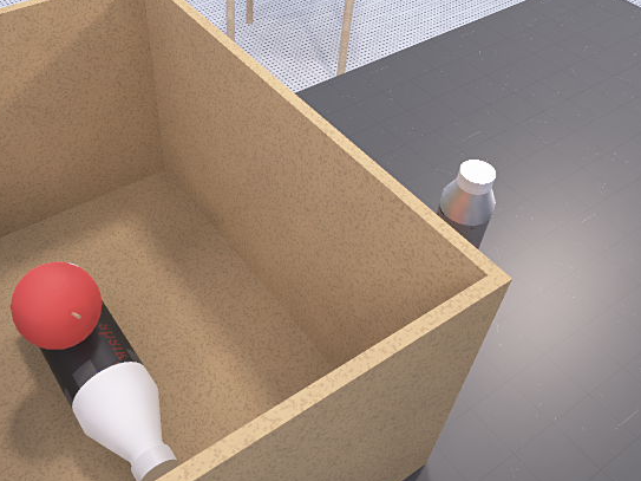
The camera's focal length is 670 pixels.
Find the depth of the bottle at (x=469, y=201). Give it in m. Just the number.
0.586

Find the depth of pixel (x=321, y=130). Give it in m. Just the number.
0.420

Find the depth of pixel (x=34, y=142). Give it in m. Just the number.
0.577

